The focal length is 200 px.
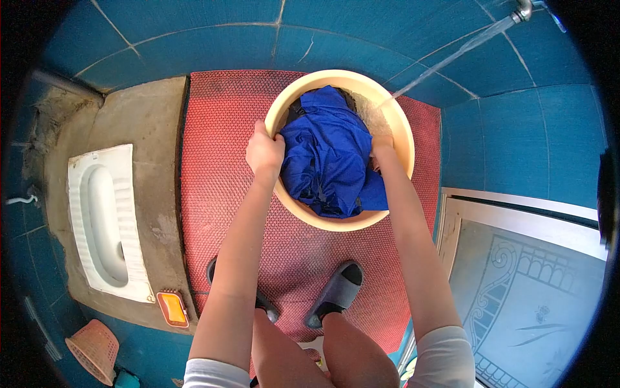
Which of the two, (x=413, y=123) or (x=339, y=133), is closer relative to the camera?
(x=339, y=133)

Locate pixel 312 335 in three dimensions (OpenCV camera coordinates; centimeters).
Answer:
(1.0, 48.6, 58.7)

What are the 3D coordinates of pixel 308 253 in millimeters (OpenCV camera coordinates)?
(-3, 157, 560)

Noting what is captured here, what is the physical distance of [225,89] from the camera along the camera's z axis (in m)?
0.438

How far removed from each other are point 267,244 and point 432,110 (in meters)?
0.726

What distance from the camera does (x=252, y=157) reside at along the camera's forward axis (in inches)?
14.09

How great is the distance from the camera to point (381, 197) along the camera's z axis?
431mm

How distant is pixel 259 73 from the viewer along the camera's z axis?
43.8 cm

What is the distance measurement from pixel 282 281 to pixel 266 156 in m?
0.386

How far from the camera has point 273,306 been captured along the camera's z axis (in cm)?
54.6

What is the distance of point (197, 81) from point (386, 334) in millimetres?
1151

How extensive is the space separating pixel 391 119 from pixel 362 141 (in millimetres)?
145

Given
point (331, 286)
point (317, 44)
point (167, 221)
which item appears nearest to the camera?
point (317, 44)

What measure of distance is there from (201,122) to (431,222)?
32.56 inches

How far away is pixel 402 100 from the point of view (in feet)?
1.830

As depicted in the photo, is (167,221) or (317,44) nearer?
(317,44)

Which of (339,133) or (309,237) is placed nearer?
(339,133)

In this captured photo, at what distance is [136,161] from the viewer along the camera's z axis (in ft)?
1.217

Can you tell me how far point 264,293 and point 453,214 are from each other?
27.80 inches

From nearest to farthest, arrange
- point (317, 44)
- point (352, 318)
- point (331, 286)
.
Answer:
1. point (317, 44)
2. point (331, 286)
3. point (352, 318)

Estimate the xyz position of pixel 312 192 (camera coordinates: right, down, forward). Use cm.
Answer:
(0.7, -1.3, 44.4)

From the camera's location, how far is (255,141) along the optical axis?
1.144 feet

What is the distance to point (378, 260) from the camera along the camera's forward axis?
622 millimetres
